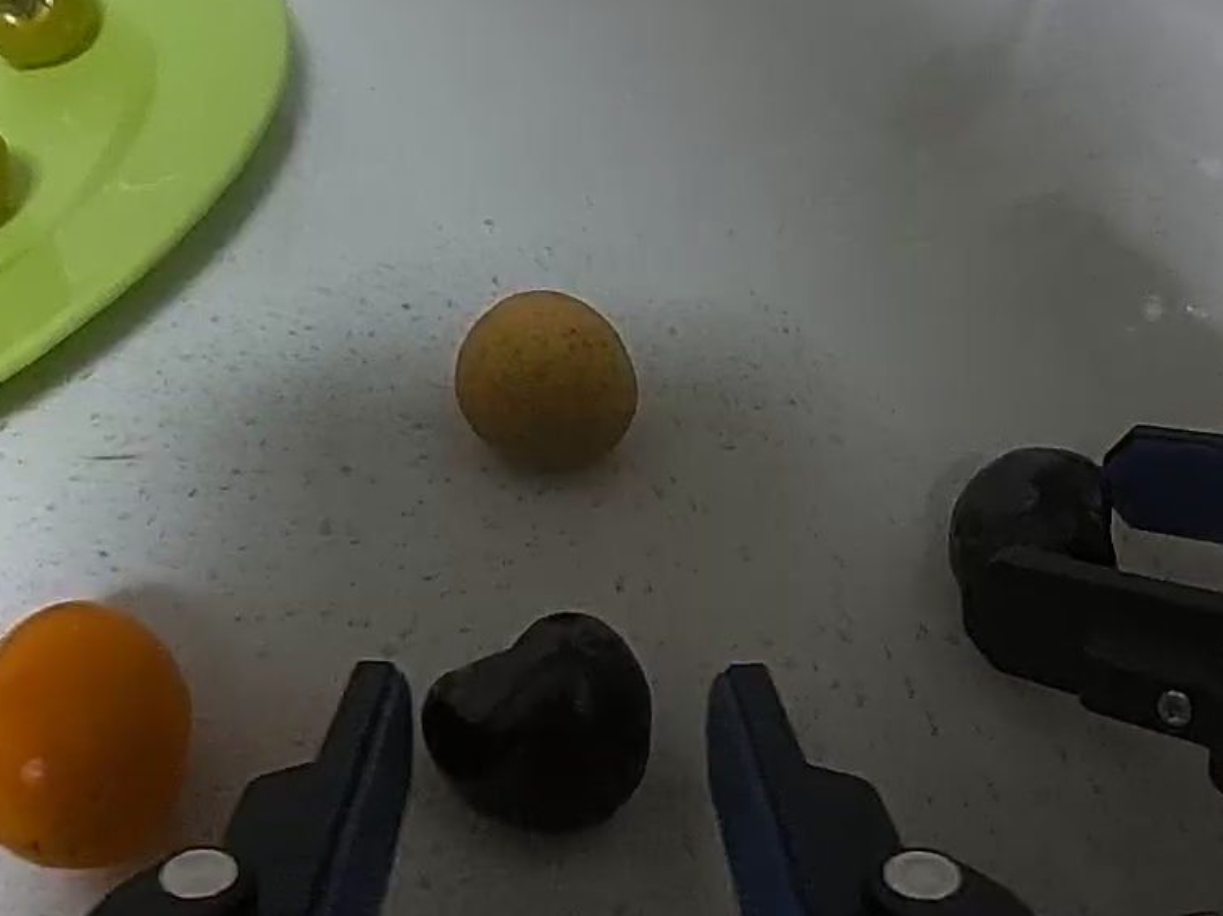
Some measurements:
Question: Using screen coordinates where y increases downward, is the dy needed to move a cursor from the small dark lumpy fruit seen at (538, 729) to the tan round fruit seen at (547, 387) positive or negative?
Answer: negative

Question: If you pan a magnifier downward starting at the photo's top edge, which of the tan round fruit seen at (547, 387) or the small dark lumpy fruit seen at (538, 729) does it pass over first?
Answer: the tan round fruit

